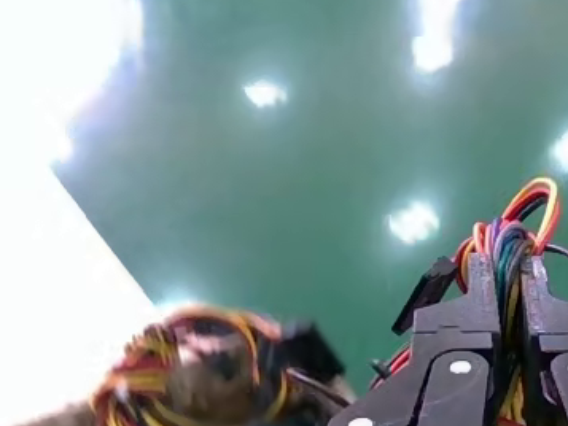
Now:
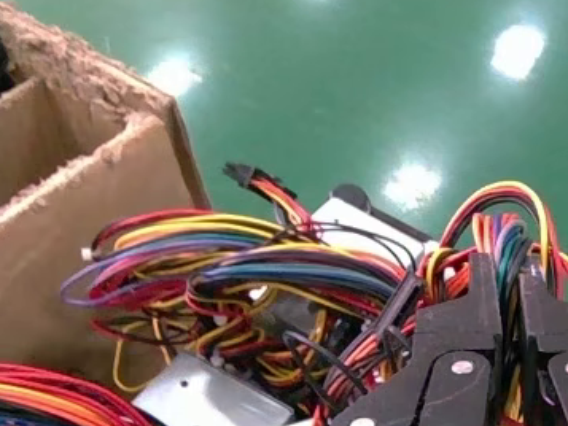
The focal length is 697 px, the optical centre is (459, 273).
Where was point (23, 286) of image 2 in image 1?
out of view
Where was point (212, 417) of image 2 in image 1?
out of view
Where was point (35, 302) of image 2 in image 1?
out of view
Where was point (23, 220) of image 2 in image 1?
out of view
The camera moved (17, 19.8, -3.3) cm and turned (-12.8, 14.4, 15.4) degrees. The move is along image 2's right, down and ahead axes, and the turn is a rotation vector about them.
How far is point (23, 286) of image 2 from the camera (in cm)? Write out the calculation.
Same point in image 1: out of view, so can't triangulate
Depth by eye: about 32.9 cm
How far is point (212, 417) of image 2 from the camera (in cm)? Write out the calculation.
Same point in image 1: out of view, so can't triangulate
Depth by eye: about 30.9 cm
